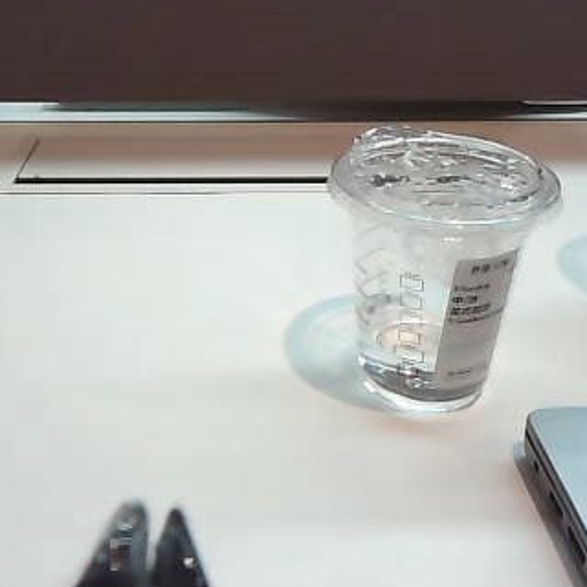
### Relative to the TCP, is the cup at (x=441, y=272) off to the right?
yes

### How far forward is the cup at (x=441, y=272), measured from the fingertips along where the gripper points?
8.7 in

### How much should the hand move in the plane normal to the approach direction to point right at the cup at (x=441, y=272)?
3.6 in right, 4.3 in down

